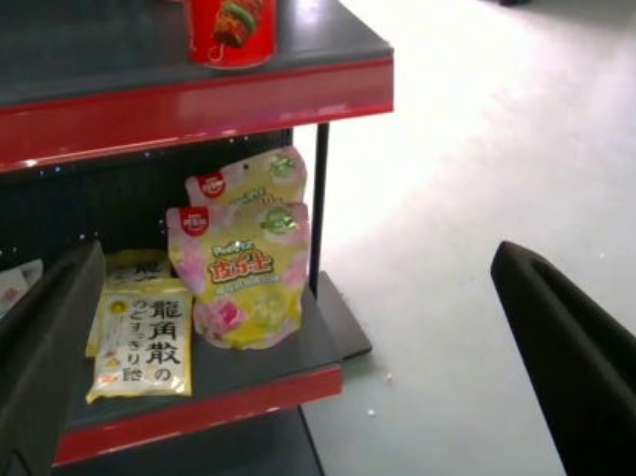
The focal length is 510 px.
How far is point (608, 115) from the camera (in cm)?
221.7
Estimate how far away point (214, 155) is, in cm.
78.5
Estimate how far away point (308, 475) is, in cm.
100.7
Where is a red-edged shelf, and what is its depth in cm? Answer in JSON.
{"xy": [73, 130], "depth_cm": 34.5}
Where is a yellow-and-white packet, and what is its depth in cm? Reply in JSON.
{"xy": [143, 346], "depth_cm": 68.0}
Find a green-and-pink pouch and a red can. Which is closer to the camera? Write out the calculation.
Green-and-pink pouch: at (235, 285), depth ≈ 64.4 cm
Red can: at (228, 30), depth ≈ 34.3 cm
Comparison: 34.3 < 64.4
Closer: red can
